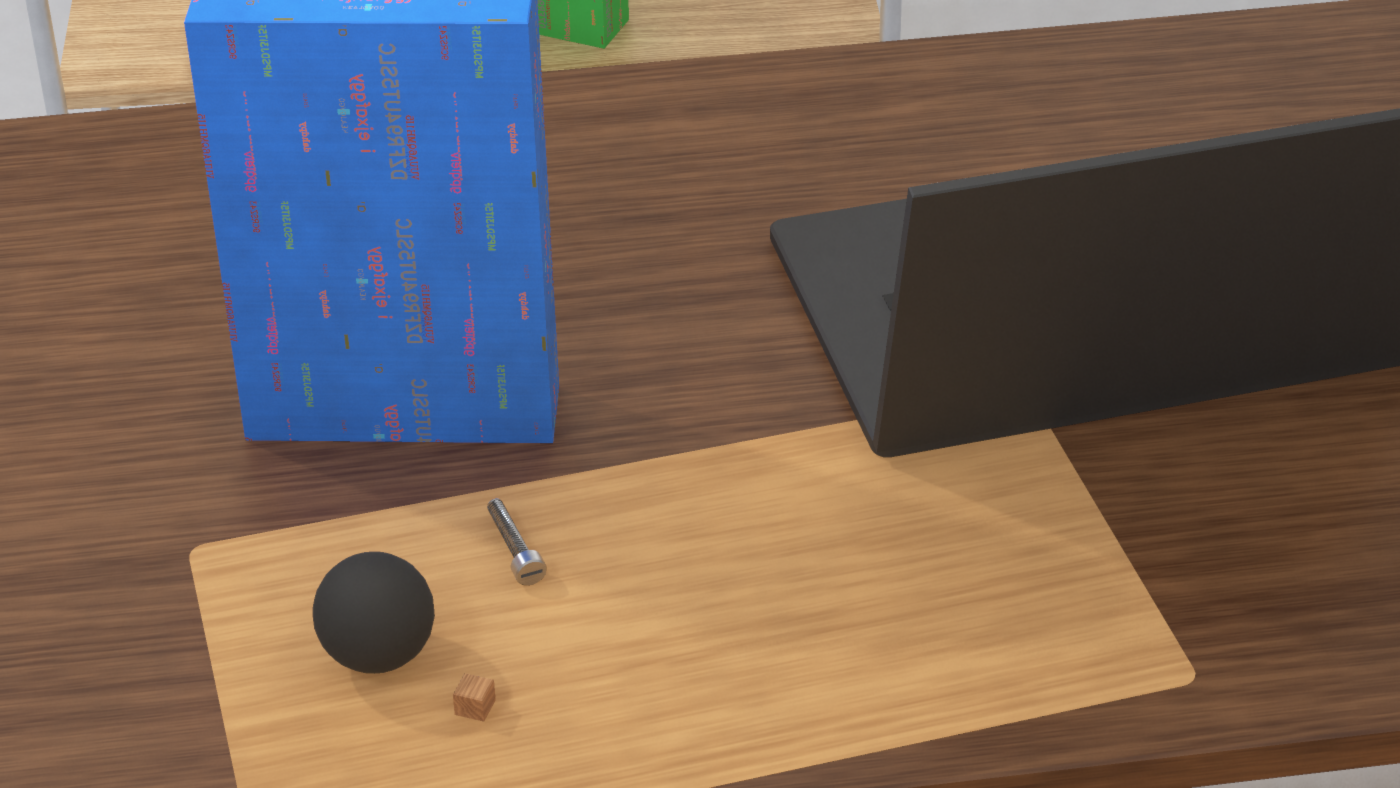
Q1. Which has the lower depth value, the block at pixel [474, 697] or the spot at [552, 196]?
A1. The block at pixel [474, 697]

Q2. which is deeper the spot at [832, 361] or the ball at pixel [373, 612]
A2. The spot at [832, 361]

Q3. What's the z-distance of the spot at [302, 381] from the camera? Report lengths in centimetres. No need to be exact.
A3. Roughly 171 cm

